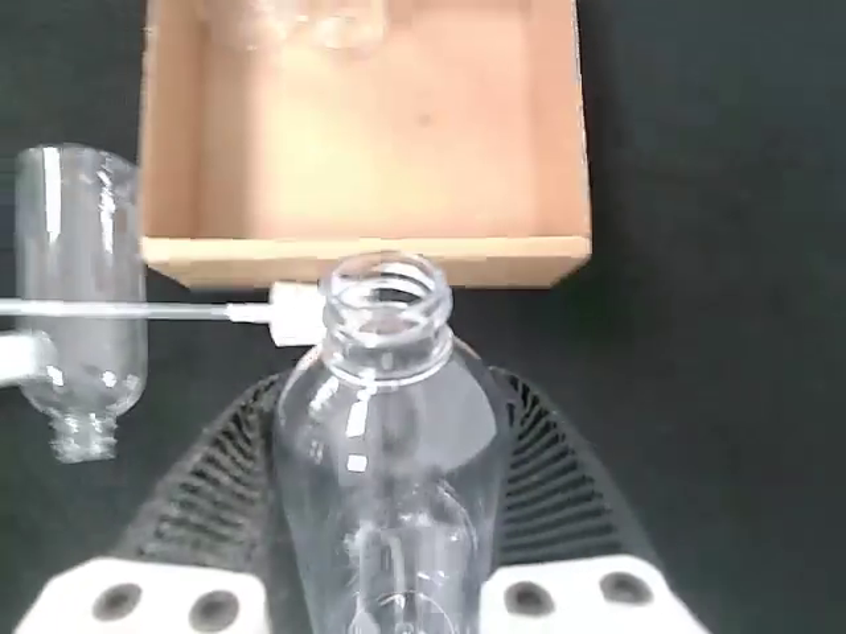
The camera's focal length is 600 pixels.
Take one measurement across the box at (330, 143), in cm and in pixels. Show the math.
Actual span: about 15.7 cm
Endpoints: (142, 143), (583, 143)
Span in pixels = 583 - 142 = 441 px
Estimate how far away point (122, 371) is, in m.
0.223
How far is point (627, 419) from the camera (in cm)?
25.7
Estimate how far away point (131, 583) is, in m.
0.078
